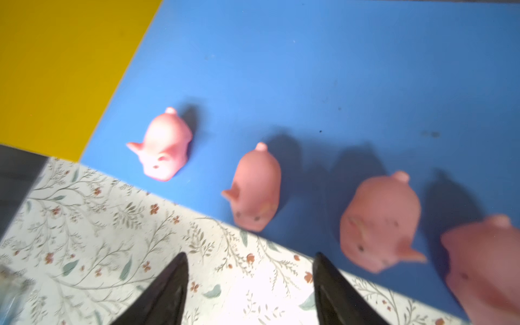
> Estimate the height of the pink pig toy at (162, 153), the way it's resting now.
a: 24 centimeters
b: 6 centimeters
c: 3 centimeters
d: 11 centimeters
c
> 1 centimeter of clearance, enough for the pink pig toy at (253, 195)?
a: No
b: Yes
a
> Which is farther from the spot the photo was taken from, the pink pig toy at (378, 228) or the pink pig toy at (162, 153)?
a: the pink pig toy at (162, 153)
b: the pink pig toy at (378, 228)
a
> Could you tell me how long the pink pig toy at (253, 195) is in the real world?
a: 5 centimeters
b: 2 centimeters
a
